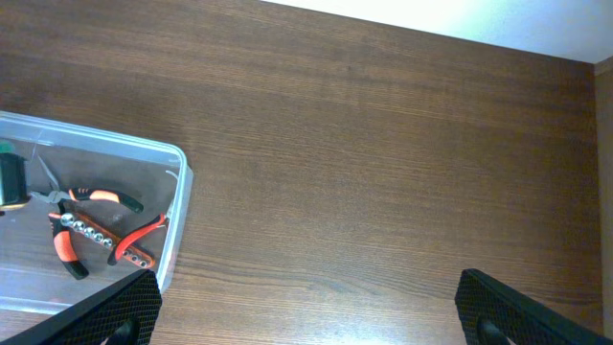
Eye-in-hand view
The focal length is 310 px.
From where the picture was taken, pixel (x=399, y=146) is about 19.0 in away.
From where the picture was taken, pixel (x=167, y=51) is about 17.8 in away.
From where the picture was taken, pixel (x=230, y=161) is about 17.4 in away.
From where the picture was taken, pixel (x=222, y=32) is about 18.5 in away.
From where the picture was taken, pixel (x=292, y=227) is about 17.3 in away.
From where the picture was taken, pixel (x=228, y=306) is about 16.2 in away.
